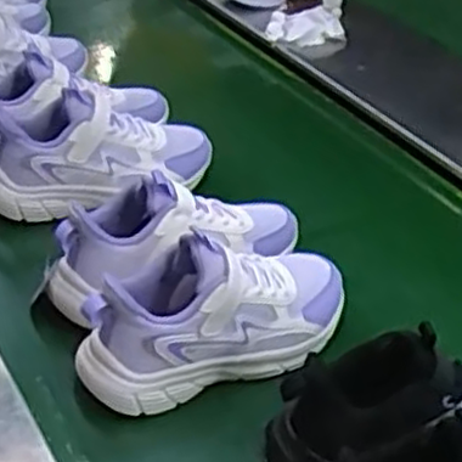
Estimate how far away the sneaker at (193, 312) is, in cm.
69.9
